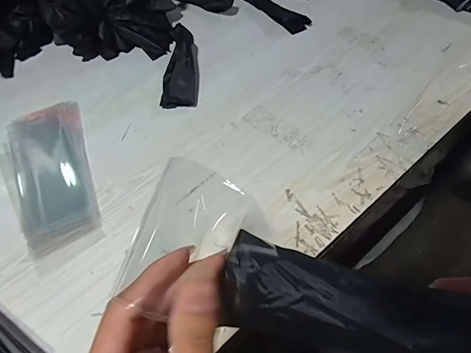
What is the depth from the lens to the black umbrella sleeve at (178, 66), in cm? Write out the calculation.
Opposite edges: (180, 23), (169, 108)
Real size across the view ≈ 16.3 cm
Size in pixels = √((180 - 169)² + (108 - 23)²) = 86 px
Focal length ≈ 330 px
Depth = focal length · real size / size in pixels = 330 · 16.3 / 86 = 62.5 cm
